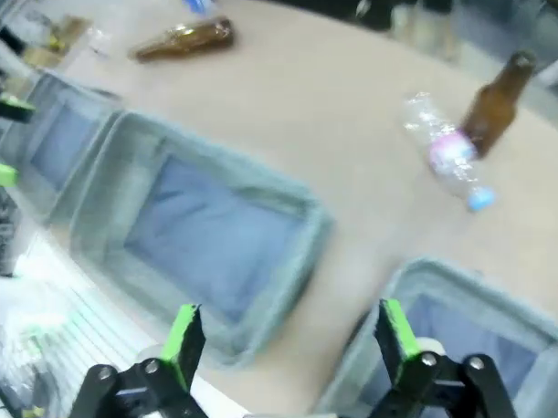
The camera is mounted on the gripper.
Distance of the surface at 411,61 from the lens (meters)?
approximately 0.449 m
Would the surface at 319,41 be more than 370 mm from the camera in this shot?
yep
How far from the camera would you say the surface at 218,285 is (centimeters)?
approximately 41.7 cm
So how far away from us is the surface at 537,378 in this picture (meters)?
approximately 0.286 m
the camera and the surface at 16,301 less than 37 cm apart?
nope
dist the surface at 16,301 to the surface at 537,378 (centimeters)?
approximately 93.9 cm
